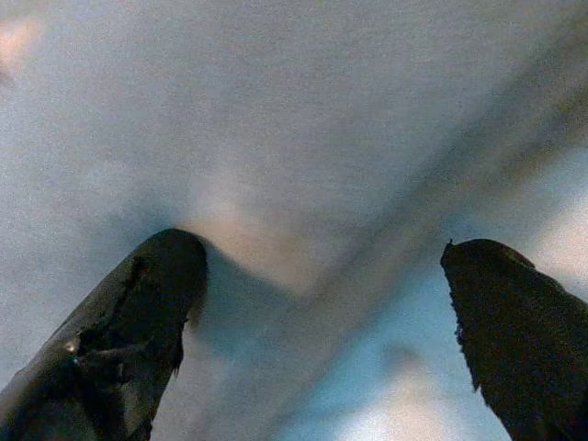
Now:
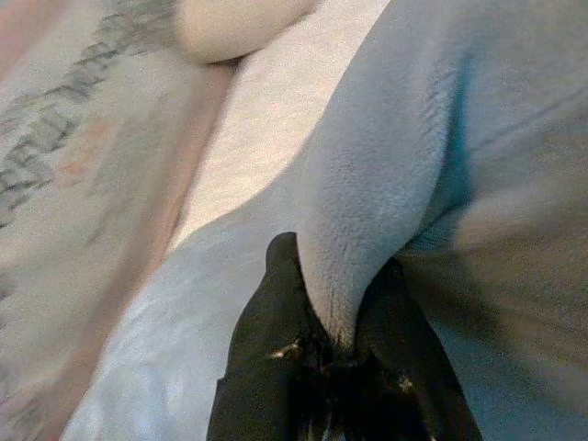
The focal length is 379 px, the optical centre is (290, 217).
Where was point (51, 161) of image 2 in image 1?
out of view
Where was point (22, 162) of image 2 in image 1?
out of view
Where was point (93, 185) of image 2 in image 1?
out of view
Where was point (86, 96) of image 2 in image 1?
out of view
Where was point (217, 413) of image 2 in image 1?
on the gripper
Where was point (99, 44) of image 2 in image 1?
out of view
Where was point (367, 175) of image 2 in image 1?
out of view
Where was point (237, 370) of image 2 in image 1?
on the gripper
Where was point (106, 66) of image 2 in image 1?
out of view
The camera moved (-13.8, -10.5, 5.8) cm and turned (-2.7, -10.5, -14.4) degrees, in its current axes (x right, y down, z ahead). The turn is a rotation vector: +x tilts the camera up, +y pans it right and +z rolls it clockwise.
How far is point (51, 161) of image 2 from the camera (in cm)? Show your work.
Same point in image 1: out of view, so can't triangulate
Depth ≈ 67.3 cm
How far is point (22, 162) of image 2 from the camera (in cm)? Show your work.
Same point in image 1: out of view, so can't triangulate
Depth ≈ 64.8 cm
